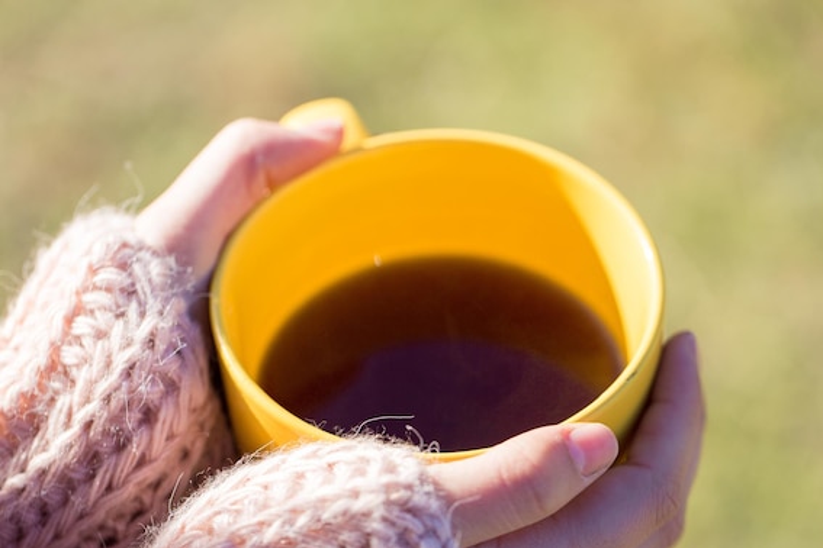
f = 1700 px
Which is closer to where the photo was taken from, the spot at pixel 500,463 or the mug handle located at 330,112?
The spot at pixel 500,463 is closest.
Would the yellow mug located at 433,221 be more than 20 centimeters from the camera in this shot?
yep
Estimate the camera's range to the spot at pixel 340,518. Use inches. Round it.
Looks like 14 inches.
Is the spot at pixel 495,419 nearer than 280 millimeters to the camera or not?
nope
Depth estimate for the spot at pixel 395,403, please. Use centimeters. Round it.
Estimated at 41 centimeters.
